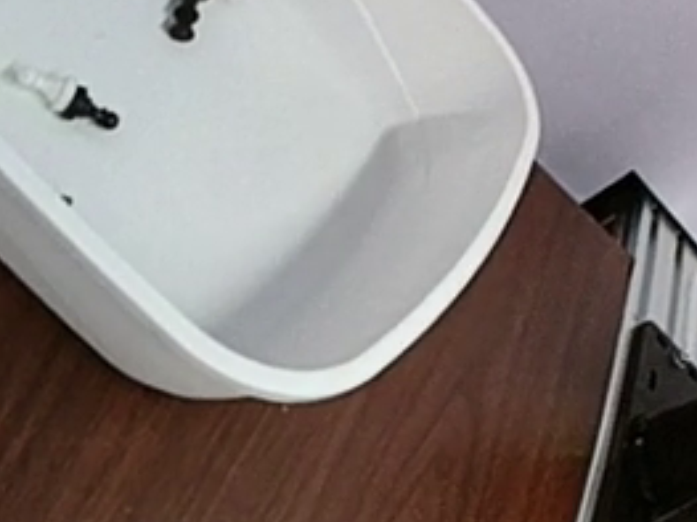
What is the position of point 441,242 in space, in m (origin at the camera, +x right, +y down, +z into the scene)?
(0.038, -0.008, 0.366)

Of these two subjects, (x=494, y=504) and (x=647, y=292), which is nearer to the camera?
(x=494, y=504)

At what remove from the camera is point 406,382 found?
410 millimetres

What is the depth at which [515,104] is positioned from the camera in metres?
0.431

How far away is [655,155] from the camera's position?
1.980 ft

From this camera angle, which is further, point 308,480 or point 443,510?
point 443,510

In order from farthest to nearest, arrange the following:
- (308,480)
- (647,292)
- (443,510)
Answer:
(647,292), (443,510), (308,480)

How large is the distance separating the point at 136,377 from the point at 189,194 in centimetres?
9.8

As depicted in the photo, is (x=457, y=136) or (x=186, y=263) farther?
(x=457, y=136)

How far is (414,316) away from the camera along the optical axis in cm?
31.4

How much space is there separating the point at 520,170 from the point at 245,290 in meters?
0.135

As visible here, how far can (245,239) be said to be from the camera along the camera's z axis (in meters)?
0.388

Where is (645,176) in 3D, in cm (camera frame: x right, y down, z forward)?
(21.3, -6.1, 61.7)

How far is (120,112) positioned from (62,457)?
0.158 metres

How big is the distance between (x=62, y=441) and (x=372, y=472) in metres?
0.138

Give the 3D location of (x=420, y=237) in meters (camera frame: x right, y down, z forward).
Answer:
(0.031, -0.010, 0.384)

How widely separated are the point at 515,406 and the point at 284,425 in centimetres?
14.3

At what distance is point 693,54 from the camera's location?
0.545 m

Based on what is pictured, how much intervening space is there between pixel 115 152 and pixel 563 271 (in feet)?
0.924

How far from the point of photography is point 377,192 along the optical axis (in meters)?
0.438

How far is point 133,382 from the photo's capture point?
32.7cm

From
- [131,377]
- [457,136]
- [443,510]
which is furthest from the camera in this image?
[457,136]

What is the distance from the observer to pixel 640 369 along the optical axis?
51.2cm
